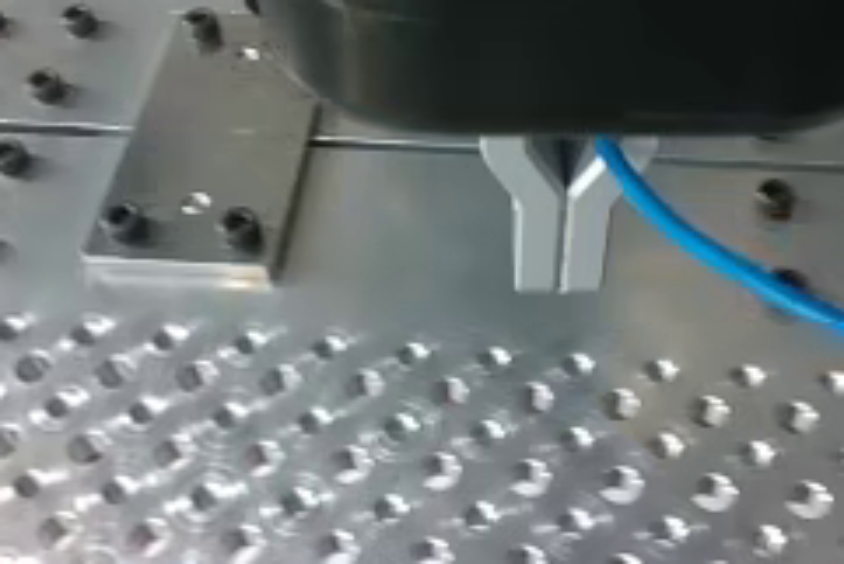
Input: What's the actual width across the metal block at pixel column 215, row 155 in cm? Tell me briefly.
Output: I'd estimate 4.9 centimeters.
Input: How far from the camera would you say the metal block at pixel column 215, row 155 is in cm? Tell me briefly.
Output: 29.6 centimeters.
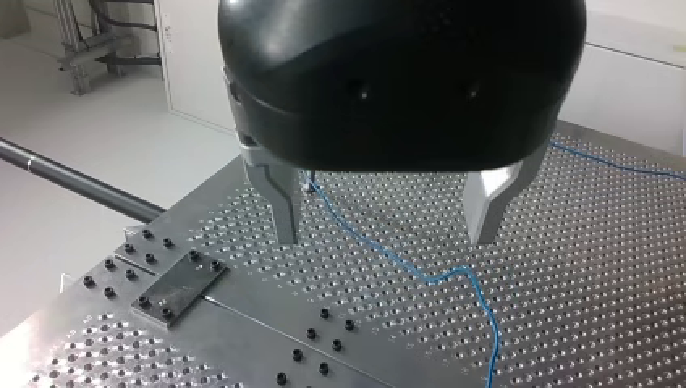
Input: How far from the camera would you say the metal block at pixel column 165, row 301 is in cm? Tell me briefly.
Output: 52.0 centimeters.
